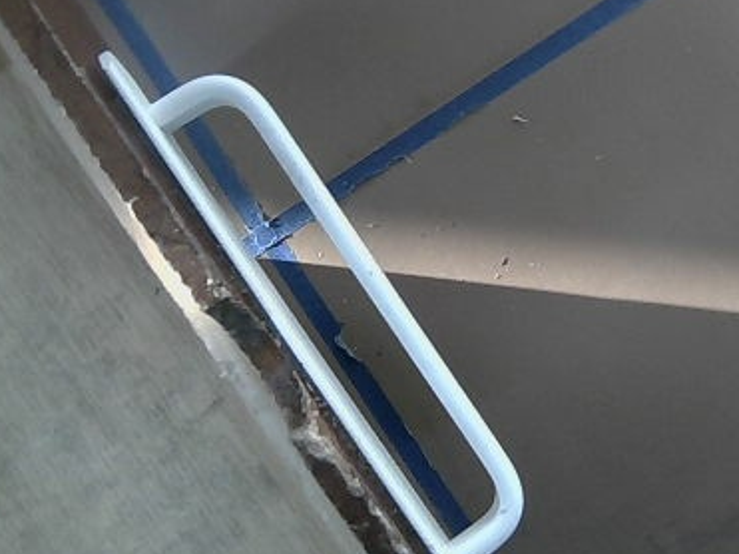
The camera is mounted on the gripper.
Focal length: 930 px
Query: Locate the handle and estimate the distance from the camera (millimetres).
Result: <383, 295>, 269 mm
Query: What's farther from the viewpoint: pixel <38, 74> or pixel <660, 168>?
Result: pixel <660, 168>
